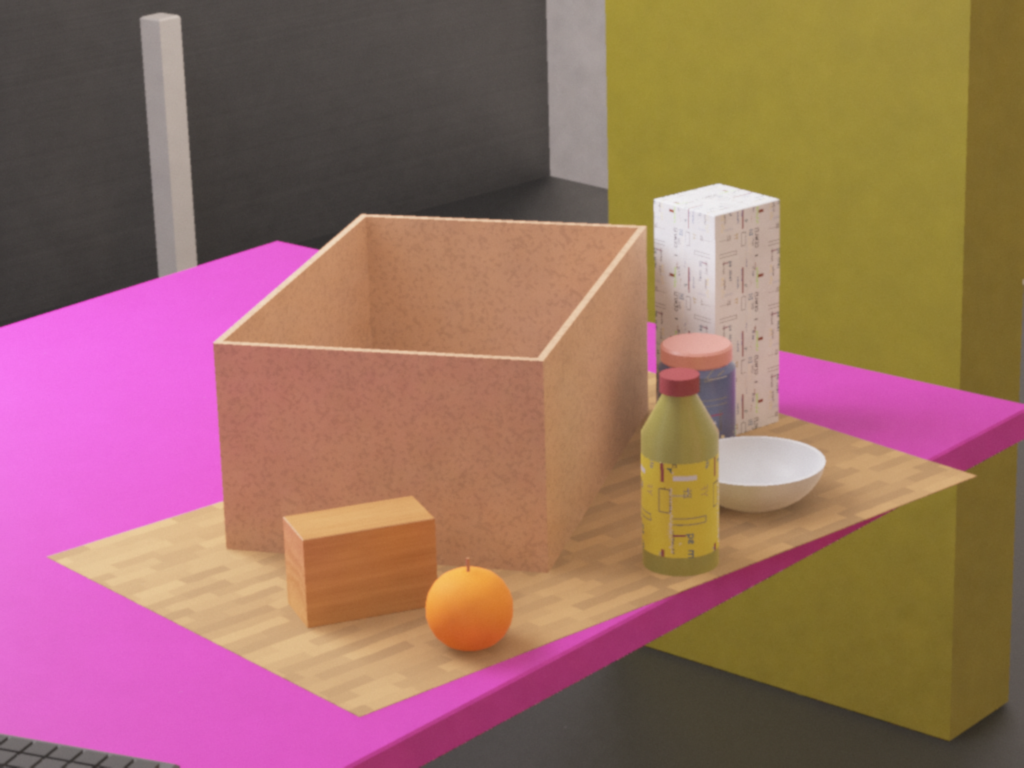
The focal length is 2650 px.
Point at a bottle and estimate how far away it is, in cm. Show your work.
Location: (680, 480)
Edge pixels: (680, 368), (680, 576)
Size in pixels = 576 - 368 = 208 px
Physical size ~ 15.8 cm
Depth = focal length * physical size / size in pixels = 2650 * 15.8 / 208 = 201.3 cm
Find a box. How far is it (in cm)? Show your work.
Location: (723, 285)
Edge pixels: (655, 309), (778, 309)
Size in pixels = 778 - 655 = 123 px
Physical size ~ 10.6 cm
Depth = focal length * physical size / size in pixels = 2650 * 10.6 / 123 = 228.4 cm
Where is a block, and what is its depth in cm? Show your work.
Location: (359, 561)
Edge pixels: (286, 573), (435, 549)
Size in pixels = sqrt((435 - 286)**2 + (573 - 549)**2) = 151 px
Physical size ~ 11.1 cm
Depth = focal length * physical size / size in pixels = 2650 * 11.1 / 151 = 194.8 cm
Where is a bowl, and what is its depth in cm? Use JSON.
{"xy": [766, 472], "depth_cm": 218.1}
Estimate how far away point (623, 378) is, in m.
2.253
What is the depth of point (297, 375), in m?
2.019
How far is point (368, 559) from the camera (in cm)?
193.4
